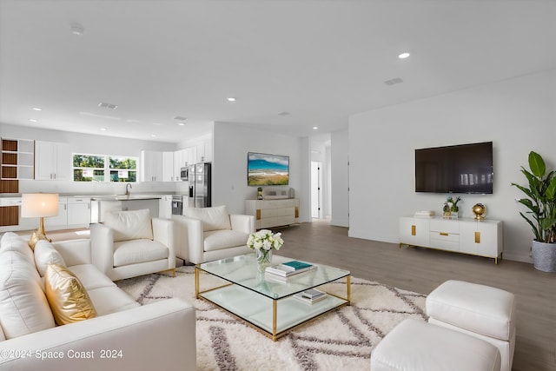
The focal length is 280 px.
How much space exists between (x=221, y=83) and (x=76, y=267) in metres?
3.05

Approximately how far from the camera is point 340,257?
445 cm

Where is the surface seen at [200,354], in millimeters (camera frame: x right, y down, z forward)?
(-518, 1129, 1885)

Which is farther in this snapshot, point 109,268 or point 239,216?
point 239,216

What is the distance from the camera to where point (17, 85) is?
169 inches

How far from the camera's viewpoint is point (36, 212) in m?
3.15

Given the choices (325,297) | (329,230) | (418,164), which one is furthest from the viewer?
(329,230)

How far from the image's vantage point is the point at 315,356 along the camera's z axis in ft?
6.11

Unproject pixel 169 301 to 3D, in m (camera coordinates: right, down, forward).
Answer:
(-0.51, 0.55, 1.33)

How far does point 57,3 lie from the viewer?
94.3 inches

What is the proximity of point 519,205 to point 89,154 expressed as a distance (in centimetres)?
992

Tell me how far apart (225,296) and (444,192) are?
4.06 metres

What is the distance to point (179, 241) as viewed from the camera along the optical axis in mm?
3832

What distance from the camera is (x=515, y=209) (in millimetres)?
4195

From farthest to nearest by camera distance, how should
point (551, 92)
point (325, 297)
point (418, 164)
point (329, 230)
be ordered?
point (329, 230) → point (418, 164) → point (551, 92) → point (325, 297)

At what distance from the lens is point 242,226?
429cm

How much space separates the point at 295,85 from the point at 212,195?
3.44 m

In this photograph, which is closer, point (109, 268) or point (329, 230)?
point (109, 268)

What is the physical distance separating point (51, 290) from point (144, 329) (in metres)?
0.55

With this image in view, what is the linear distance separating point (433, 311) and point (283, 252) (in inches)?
122

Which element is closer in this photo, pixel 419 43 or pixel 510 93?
pixel 419 43

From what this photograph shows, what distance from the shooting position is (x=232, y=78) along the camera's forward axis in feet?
13.5

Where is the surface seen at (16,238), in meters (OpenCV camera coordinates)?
(-2.03, 0.41, 2.20)
